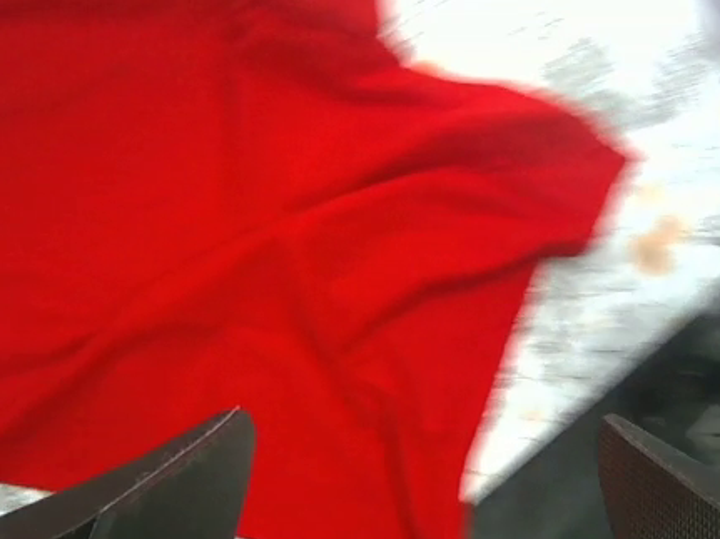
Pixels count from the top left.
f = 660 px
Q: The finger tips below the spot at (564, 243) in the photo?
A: Yes.
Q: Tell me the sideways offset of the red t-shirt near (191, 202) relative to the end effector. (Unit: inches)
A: 5.7in left or so.
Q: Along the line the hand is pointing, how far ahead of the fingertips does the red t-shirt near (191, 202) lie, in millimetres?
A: 245mm along the approach axis.
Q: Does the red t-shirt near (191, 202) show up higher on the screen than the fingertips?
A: Yes.
